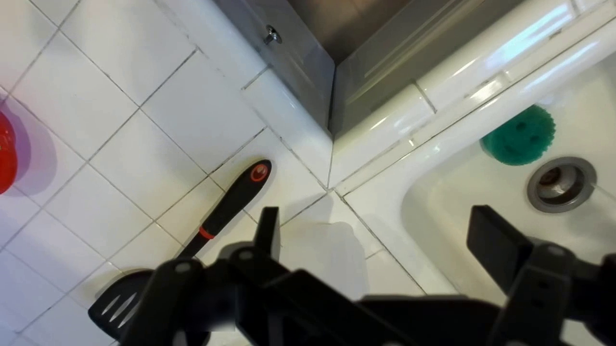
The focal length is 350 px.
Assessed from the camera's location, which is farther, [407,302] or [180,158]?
[180,158]

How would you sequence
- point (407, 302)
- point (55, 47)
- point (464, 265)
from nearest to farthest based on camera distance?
point (407, 302)
point (55, 47)
point (464, 265)

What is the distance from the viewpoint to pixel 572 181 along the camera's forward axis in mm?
632

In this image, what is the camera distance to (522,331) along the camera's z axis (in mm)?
74

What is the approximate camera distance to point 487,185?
63.9 cm

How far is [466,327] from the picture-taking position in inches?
3.39

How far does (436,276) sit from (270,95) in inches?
12.91

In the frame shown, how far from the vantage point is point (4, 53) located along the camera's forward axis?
0.393 m

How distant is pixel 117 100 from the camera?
1.339 feet

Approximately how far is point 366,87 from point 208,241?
33.7 centimetres

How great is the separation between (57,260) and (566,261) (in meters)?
0.627

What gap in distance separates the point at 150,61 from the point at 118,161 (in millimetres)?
139

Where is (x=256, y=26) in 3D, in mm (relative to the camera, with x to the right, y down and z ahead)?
(-72, -197, 468)

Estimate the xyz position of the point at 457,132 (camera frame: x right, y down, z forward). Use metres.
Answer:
(0.163, -0.048, 0.394)

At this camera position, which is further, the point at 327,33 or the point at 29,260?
the point at 327,33

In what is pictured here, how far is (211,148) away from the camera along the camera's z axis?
0.425 metres

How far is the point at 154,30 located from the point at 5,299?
52.3cm

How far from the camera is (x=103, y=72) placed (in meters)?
0.396

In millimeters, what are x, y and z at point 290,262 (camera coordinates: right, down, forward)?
(-26, 113, 457)

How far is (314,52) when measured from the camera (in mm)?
913

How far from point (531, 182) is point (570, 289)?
632mm

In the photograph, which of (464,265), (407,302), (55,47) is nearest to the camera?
(407,302)
